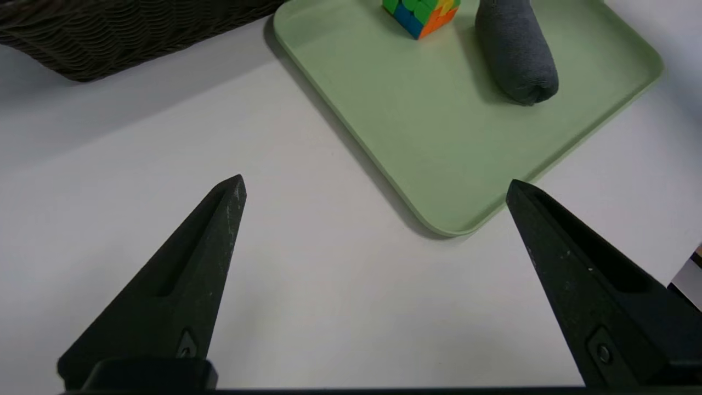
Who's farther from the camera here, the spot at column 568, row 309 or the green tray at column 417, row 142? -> the green tray at column 417, row 142
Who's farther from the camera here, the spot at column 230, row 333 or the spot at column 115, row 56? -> the spot at column 115, row 56
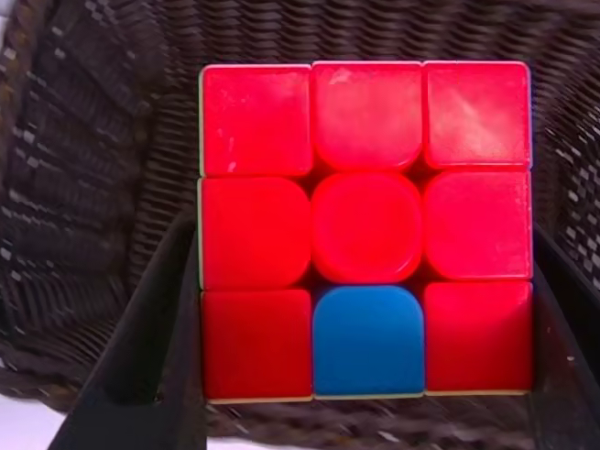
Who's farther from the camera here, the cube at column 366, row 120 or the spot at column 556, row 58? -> the spot at column 556, row 58
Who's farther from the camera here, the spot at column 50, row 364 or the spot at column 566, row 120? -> the spot at column 566, row 120
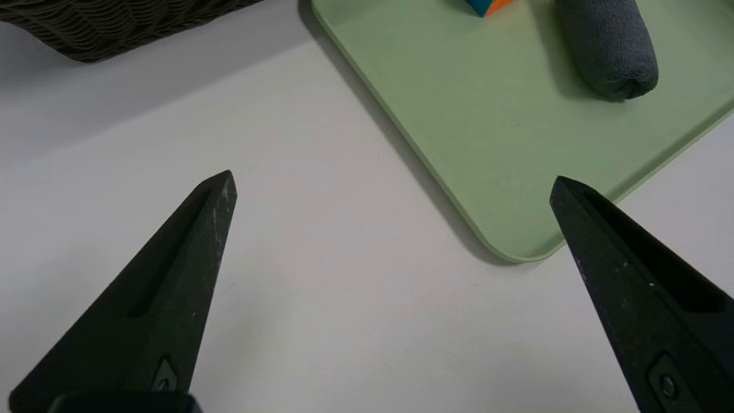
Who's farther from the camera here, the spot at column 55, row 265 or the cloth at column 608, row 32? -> the cloth at column 608, row 32
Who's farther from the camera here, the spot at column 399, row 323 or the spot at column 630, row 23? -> the spot at column 630, row 23
